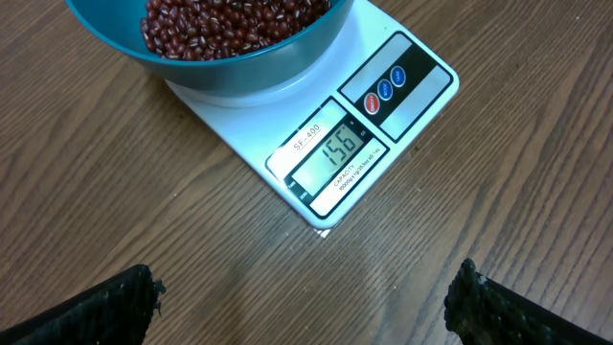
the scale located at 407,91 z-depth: 22.2 cm
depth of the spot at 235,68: 14.6 cm
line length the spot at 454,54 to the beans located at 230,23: 17.3 cm
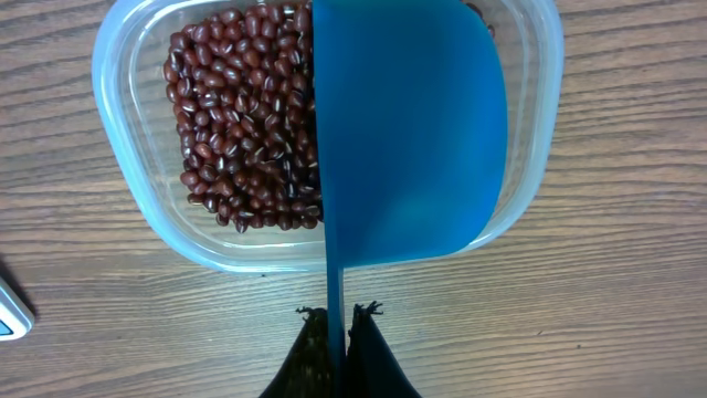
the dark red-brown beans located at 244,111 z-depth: 14.6 cm
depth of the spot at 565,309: 28.0 cm
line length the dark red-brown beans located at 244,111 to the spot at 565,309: 27.9 cm
